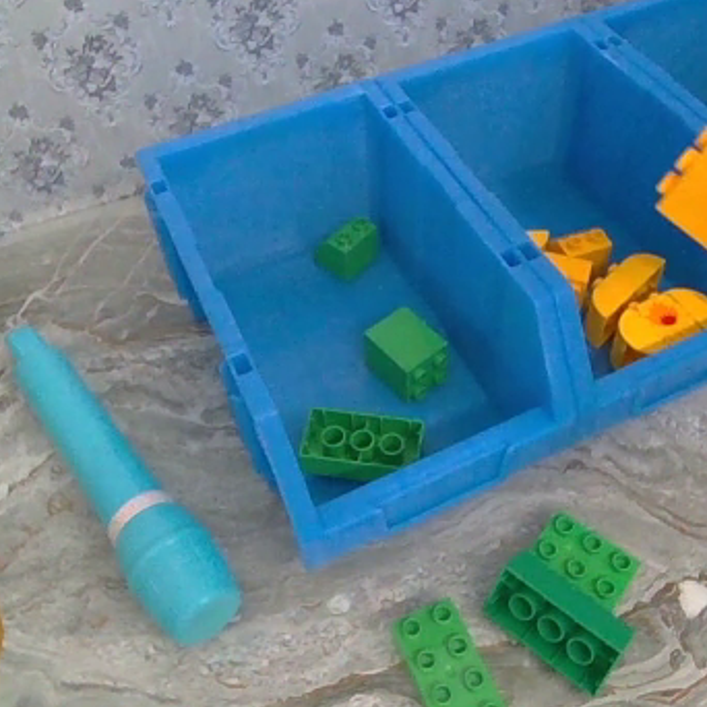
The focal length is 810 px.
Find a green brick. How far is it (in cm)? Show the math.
Position in the image: (455, 689)
Edge pixels: (419, 695), (482, 664)
Span in the image = √((482 − 419)² + (695 − 664)²) = 70 px
True span ≈ 3.1 cm
Distance = focal length × true span / span in the image = 810 × 3.1 / 70 = 35.9 cm
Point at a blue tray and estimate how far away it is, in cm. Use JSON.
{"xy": [552, 131], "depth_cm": 58.8}
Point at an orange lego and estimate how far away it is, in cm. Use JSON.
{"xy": [662, 319], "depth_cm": 47.5}
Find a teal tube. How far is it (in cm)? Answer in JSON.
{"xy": [176, 571], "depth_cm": 37.5}
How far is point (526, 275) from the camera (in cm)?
39.5
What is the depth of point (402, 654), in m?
0.39
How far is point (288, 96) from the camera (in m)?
0.63
